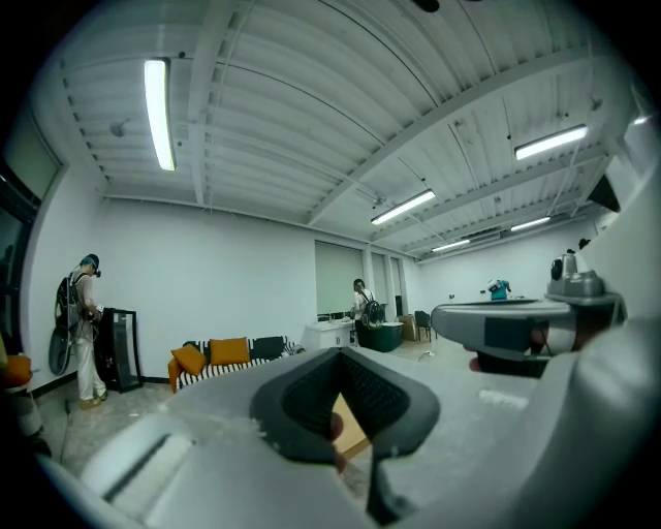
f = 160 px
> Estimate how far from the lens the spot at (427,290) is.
5.36 m
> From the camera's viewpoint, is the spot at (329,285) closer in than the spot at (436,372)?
no
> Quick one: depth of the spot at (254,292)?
2.32 m
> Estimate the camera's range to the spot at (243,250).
2.34 m
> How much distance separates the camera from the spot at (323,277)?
3.30 m
